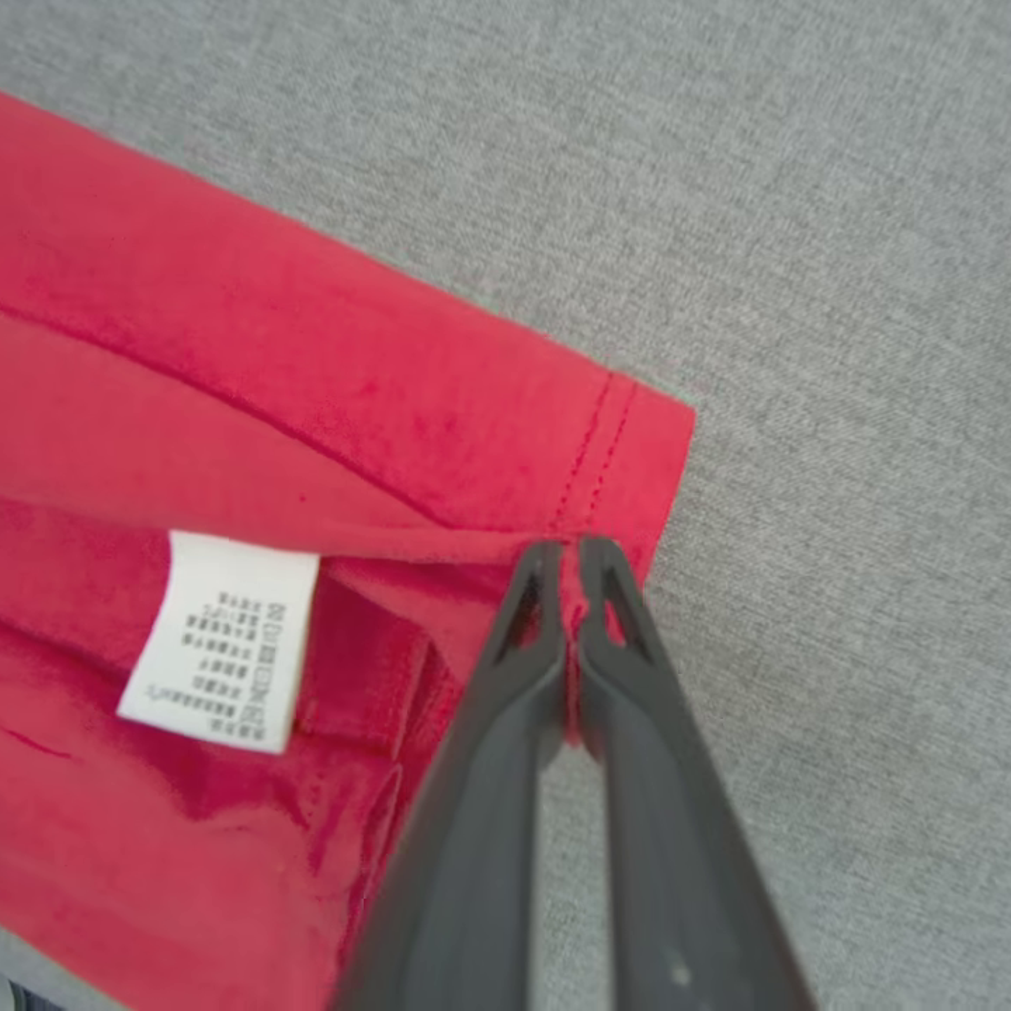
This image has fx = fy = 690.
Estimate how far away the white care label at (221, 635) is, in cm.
10.6
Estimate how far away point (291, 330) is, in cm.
13.3
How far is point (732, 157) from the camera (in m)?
0.140
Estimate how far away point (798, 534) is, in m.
0.141
